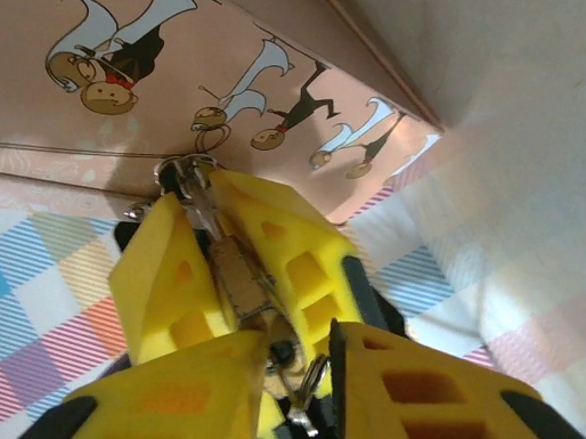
**Question:** Should a rope on the silver shackle @ x=184, y=177 be pulled rightwards to centre it in the frame?
**Answer:** Yes.

**Question:** Suppose the picture is drawn on a screen starting at its top row. Which shows up first, the key @ x=283, y=350 or the padlock @ x=241, y=279?
**Answer:** The padlock.

**Question:** If you had to point to where the silver shackle @ x=184, y=177 isn't, would you point right or left of centre?
**Answer:** Right.

**Question:** If rows were numbered upward starting from the bottom edge, which of the padlock @ x=241, y=279 or the key @ x=283, y=350 would be in a lower-numbered row?
**Answer:** The key.

